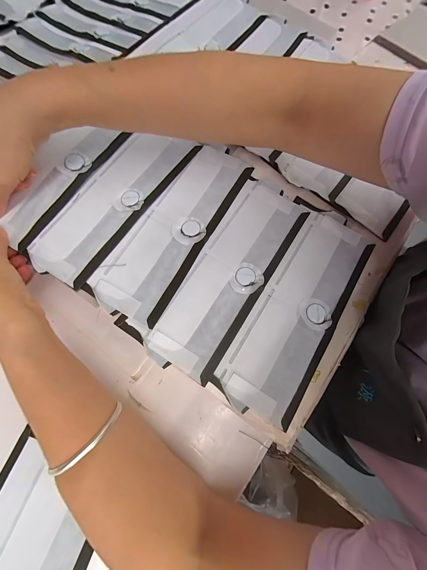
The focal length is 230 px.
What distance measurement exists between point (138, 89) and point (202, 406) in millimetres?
303

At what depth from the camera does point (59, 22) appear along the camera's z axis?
0.346 metres

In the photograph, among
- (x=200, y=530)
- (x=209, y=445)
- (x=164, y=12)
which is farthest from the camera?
(x=164, y=12)

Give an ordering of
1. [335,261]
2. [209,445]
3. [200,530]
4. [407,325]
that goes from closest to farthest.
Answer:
[200,530] < [407,325] < [209,445] < [335,261]

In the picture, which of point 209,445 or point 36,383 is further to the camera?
point 209,445

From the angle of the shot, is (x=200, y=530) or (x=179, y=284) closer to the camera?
(x=200, y=530)

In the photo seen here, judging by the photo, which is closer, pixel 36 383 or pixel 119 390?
pixel 36 383

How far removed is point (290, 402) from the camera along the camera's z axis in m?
0.221

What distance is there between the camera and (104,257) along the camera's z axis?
24.5cm

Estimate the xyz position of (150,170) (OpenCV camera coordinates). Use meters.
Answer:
(-0.075, -0.136, 0.274)

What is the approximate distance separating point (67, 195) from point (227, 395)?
27.7 centimetres

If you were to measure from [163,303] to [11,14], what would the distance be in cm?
50.7

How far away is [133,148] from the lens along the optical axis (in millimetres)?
279

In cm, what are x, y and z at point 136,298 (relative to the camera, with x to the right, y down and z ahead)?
(-8.0, 1.4, 23.8)

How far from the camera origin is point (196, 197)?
0.915ft

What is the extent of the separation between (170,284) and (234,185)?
5.60 inches

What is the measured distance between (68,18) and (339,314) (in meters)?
0.574

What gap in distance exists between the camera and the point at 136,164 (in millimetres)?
277

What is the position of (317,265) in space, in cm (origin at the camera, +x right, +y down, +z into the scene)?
(12.0, -2.2, 26.3)

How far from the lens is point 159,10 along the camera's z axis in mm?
351

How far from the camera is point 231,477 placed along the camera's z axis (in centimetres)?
22.6

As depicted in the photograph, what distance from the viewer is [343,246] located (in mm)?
270

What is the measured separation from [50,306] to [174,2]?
48.5 centimetres
